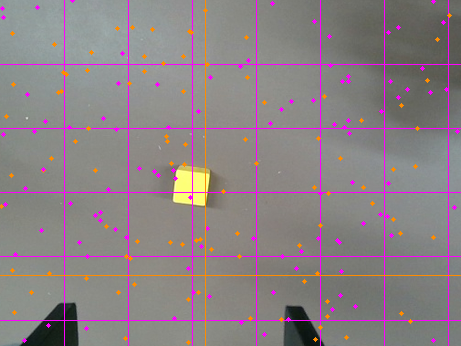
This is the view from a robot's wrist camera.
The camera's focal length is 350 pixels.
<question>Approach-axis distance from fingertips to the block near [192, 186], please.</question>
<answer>36.6 cm</answer>
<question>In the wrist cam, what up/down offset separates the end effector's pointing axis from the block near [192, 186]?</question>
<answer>1.6 cm up</answer>
